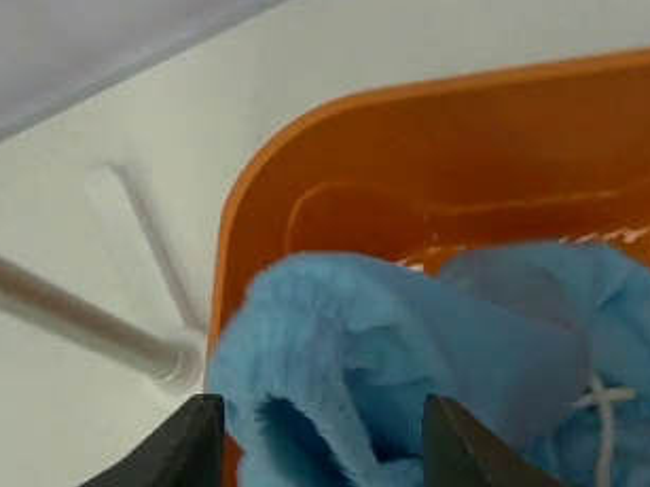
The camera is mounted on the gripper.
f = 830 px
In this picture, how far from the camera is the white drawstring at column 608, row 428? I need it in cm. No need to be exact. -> 41
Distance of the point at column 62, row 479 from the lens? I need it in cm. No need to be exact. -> 55
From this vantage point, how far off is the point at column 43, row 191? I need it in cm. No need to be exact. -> 67
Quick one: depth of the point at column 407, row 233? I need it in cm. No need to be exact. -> 49
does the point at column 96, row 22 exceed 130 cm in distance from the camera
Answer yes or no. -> no
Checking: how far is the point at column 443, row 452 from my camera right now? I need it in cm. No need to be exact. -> 14
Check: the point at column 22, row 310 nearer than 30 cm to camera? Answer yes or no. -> no
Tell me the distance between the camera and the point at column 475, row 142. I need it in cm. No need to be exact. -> 42
